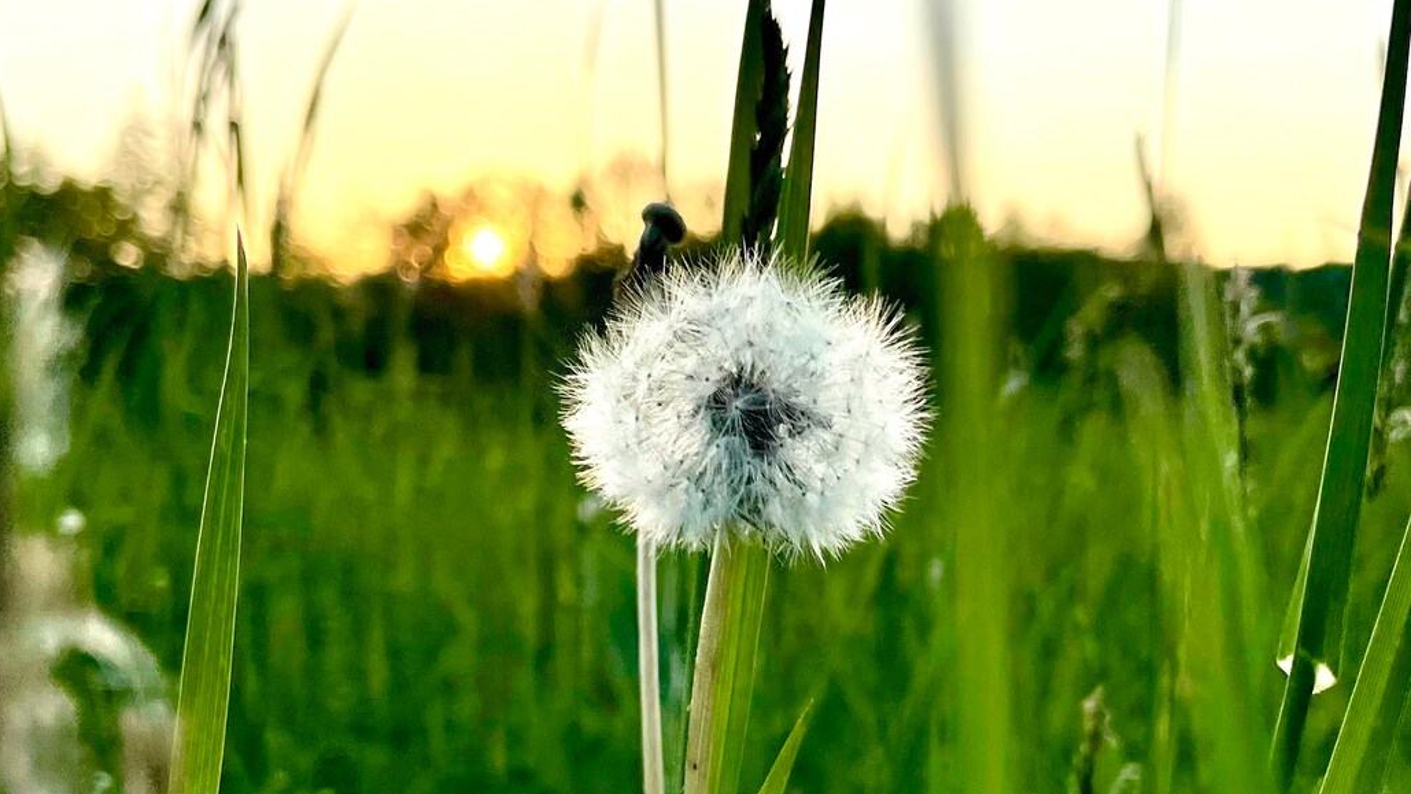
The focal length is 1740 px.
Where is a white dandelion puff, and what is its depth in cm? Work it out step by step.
Pixel: (750, 407)
Edges: (565, 395), (924, 421)
Span in the image = sqrt((924 - 565)^2 + (421 - 395)^2) = 360 px
True span: about 4.7 cm
Distance = focal length * true span / span in the image = 1740 * 4.7 / 360 = 22.7 cm
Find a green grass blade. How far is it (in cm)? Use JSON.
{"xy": [734, 712], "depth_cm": 20.1}
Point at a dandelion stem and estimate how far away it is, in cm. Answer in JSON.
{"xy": [653, 759], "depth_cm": 22.0}
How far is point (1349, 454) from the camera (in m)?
0.203
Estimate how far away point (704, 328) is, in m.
0.225
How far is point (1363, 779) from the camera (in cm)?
18.7
